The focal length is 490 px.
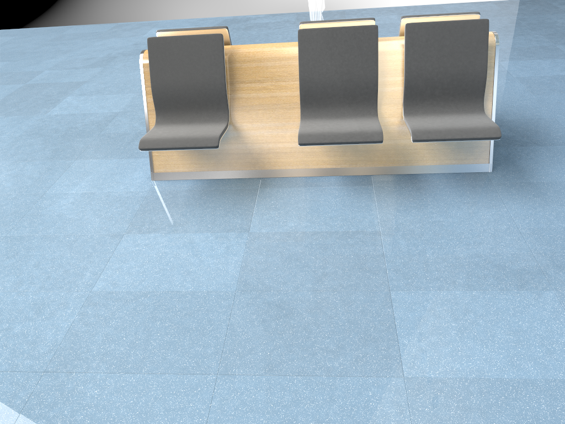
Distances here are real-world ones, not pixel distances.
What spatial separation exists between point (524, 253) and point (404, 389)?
3.56 feet

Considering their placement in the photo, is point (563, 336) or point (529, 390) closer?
point (529, 390)

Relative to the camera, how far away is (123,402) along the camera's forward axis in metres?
1.90

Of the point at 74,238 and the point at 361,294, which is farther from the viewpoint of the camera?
the point at 74,238

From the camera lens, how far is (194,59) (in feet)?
10.2

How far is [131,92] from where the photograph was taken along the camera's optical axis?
5.03 metres

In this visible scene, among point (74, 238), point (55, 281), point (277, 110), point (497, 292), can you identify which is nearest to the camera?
point (497, 292)

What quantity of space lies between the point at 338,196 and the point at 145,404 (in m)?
1.68

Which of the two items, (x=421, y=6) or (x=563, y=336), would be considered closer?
(x=563, y=336)

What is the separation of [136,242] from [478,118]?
2148mm

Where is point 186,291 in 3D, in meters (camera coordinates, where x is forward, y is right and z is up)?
(2.40, -0.47, -0.39)

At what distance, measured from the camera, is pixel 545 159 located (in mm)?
3265

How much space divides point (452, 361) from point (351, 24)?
2192 millimetres

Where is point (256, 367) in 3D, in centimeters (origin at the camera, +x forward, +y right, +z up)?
(199, -11, -63)

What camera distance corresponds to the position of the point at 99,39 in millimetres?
7162

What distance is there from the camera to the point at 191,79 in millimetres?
3143

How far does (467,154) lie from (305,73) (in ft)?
3.84

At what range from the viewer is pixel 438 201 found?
2.93 metres

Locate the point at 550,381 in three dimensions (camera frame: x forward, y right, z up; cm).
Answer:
(184, 101, -64)

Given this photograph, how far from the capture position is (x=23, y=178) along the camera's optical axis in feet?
11.7

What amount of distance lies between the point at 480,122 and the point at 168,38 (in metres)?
1.98

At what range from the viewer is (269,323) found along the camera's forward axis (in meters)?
2.19

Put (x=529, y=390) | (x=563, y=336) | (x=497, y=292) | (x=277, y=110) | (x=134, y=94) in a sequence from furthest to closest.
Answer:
(x=134, y=94) > (x=277, y=110) > (x=497, y=292) > (x=563, y=336) > (x=529, y=390)
